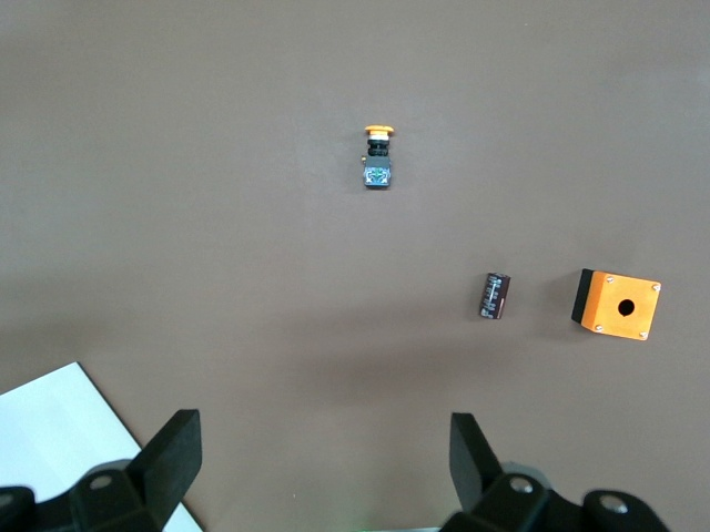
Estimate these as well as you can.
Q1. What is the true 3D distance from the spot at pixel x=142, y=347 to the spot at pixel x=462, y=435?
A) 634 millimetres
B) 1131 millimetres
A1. A

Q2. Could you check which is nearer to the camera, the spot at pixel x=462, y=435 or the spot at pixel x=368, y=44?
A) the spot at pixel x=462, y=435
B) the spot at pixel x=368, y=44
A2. A

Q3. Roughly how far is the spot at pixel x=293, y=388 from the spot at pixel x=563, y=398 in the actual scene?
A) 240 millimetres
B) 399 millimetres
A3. B

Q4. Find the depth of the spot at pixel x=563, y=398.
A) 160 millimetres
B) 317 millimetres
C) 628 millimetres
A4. C

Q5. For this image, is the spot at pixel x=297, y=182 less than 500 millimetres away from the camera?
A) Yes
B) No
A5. B

